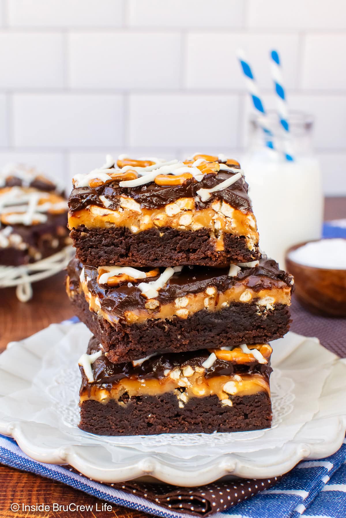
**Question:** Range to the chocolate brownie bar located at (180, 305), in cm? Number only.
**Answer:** 31.7

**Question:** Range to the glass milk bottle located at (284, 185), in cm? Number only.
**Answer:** 47.6

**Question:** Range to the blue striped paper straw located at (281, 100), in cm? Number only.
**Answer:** 46.0

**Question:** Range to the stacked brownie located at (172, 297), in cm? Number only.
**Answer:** 31.5

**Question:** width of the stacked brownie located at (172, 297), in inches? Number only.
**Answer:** 3.4

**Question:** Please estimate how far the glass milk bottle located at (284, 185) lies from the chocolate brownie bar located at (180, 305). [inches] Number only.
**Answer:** 7.1

